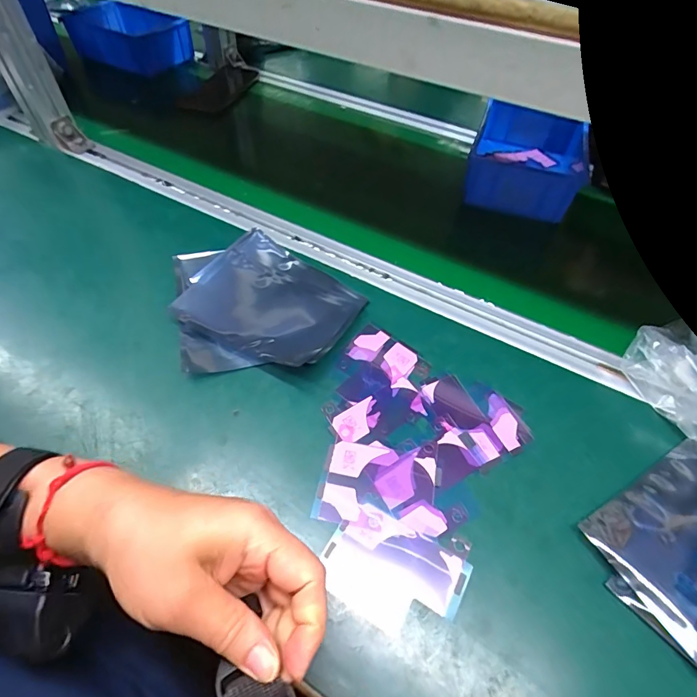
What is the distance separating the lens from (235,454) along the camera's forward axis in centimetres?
30.9

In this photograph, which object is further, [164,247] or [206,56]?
[206,56]

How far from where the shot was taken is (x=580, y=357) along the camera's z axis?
1.232ft

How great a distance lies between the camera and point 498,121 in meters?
0.59

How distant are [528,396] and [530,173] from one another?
27.3 centimetres

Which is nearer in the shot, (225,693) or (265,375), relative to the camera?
(225,693)

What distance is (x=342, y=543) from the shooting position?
26.9 cm

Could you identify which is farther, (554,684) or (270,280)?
(270,280)

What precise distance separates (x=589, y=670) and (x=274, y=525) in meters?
0.20

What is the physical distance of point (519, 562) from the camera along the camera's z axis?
0.27 meters

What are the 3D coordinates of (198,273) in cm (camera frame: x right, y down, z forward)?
(-14.4, -7.2, 39.1)

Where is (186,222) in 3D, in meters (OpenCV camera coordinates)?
(-0.178, -0.138, 0.446)

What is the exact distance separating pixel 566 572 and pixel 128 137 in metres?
0.70

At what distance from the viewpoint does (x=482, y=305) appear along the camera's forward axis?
40.5 cm

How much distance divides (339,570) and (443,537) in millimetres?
72

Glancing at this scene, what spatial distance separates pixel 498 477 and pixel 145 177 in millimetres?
525

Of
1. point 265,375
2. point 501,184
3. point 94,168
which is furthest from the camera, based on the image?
point 94,168

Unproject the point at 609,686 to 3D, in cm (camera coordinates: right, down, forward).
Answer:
(14.8, 19.1, 23.2)

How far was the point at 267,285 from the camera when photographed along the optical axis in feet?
1.28

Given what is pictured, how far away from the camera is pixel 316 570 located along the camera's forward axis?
19.4cm

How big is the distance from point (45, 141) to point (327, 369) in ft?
1.76

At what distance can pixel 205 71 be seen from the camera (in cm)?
72.0

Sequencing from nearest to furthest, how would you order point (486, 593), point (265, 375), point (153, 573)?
point (153, 573)
point (486, 593)
point (265, 375)
